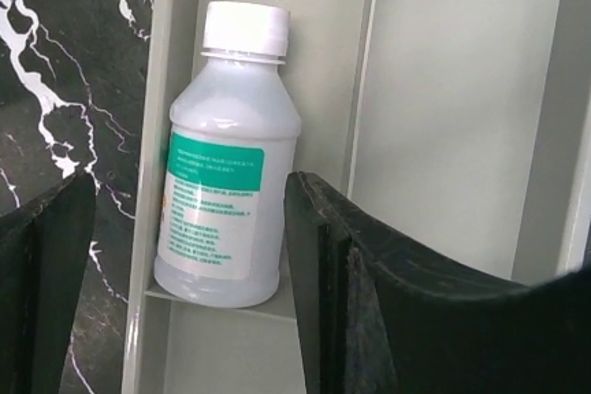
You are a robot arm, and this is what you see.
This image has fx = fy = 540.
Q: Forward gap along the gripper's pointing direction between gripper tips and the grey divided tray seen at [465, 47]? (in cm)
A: about 6 cm
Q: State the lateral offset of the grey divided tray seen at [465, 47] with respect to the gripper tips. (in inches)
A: right 4 in
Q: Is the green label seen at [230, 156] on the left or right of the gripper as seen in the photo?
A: right
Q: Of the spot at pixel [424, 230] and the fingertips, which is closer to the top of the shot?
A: the fingertips
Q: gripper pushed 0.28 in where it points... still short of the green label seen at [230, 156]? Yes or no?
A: yes
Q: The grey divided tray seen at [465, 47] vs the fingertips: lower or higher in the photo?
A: higher
